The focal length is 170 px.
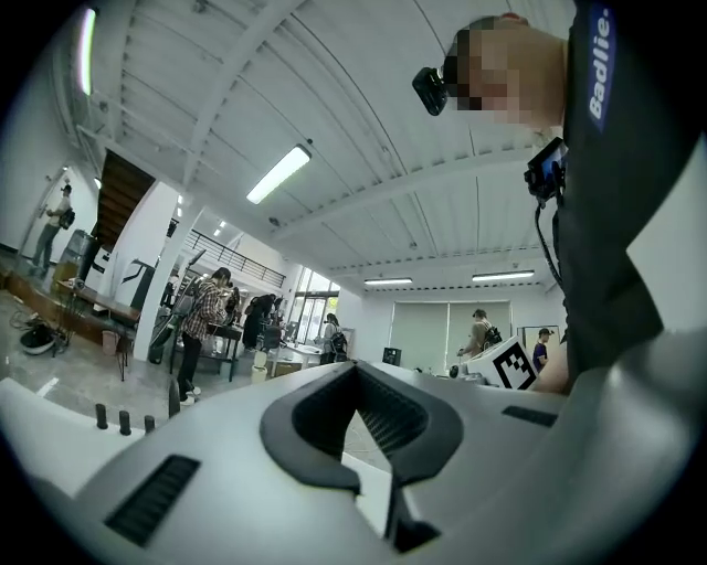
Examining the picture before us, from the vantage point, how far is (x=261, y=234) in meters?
3.142

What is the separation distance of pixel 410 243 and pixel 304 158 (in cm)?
218.6

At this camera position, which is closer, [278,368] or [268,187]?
[268,187]

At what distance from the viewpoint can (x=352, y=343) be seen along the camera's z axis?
213.01 inches

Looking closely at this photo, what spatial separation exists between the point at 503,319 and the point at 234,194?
6.753 metres

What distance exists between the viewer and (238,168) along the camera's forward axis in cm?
179.1

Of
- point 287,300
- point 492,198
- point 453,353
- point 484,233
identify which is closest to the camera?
point 492,198

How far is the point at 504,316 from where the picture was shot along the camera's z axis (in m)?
3.601

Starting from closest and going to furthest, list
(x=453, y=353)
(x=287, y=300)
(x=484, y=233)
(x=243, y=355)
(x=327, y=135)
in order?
(x=327, y=135) → (x=484, y=233) → (x=243, y=355) → (x=453, y=353) → (x=287, y=300)

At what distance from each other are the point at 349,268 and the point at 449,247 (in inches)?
96.92

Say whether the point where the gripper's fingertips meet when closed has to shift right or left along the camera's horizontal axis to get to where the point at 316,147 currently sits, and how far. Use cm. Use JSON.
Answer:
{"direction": "left", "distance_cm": 41.9}

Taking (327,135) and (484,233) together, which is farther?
(484,233)

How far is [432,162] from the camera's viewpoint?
1.423 metres

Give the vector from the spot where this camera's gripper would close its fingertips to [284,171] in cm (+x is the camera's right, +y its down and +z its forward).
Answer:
(-74.4, -122.1, 137.9)

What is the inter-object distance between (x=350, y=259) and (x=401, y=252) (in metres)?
1.279

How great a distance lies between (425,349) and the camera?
14.630 ft

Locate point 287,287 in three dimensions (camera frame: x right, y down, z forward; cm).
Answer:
(-256.1, 20.7, 613.8)

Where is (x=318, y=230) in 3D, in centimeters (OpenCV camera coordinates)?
(-67.3, -98.4, 302.2)

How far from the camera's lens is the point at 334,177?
1.850m

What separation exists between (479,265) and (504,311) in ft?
7.535

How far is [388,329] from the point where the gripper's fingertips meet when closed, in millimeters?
5197

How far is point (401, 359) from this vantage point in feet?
15.387

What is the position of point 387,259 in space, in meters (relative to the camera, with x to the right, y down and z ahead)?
(0.722, -0.492, 3.607)

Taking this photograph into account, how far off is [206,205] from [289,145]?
2029 millimetres

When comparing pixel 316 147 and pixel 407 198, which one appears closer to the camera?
pixel 316 147

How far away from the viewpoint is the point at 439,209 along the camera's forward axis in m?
1.986

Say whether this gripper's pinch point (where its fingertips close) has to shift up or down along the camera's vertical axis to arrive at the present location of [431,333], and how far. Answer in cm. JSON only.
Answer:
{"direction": "down", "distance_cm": 146.7}
